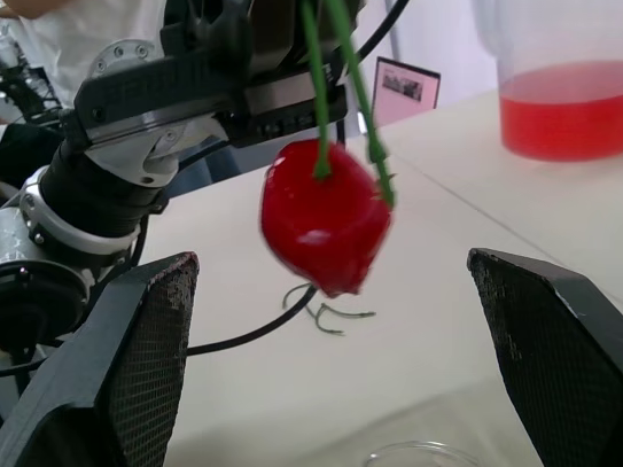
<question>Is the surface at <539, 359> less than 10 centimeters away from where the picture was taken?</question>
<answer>yes</answer>
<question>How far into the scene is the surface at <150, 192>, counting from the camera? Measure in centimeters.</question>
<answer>23.3 centimeters</answer>
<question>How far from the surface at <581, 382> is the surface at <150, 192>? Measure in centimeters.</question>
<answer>21.2 centimeters</answer>
